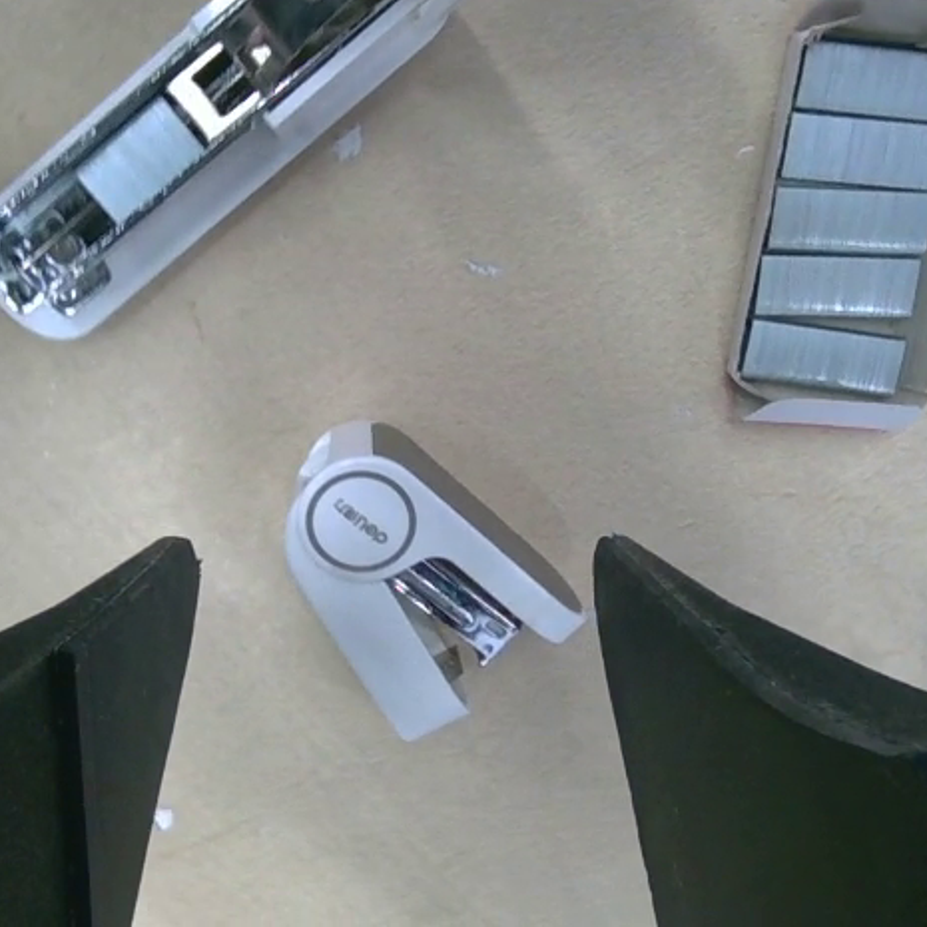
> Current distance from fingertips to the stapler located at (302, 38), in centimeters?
8.4 cm
